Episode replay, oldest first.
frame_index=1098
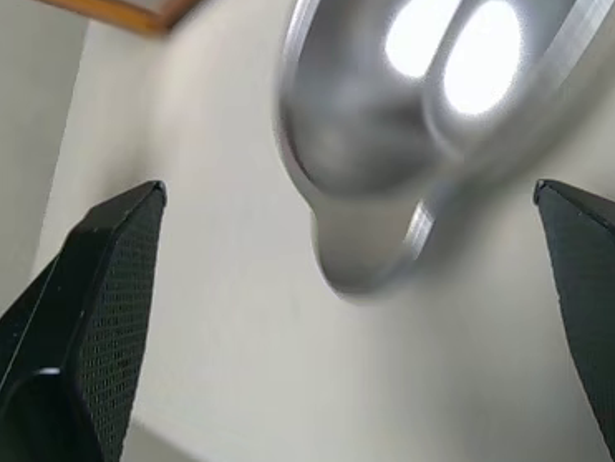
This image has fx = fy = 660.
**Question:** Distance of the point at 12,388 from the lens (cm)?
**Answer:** Around 6.6cm.

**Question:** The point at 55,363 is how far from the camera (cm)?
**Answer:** Around 6.8cm.

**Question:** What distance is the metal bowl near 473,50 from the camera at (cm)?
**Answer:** Around 18.4cm.

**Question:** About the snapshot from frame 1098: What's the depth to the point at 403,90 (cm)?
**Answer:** Around 20.0cm.

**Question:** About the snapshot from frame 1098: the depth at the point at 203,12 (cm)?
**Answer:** Around 43.8cm.

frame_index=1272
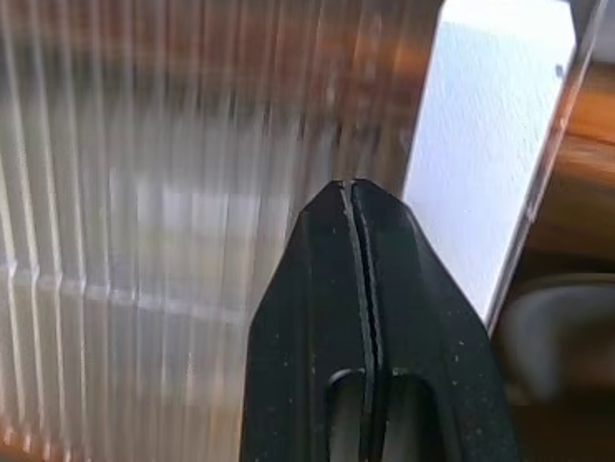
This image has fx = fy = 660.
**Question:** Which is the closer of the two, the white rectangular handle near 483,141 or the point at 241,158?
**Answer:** The white rectangular handle near 483,141.

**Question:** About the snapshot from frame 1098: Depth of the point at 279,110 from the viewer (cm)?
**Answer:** Around 21.7cm.

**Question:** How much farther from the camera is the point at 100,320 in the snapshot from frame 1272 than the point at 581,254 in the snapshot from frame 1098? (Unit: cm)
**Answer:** 17.8cm.

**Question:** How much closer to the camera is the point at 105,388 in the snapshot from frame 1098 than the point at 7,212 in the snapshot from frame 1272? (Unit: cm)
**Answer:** 17.9cm.

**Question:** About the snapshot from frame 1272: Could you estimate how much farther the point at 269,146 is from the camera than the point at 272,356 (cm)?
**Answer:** Around 11.2cm.

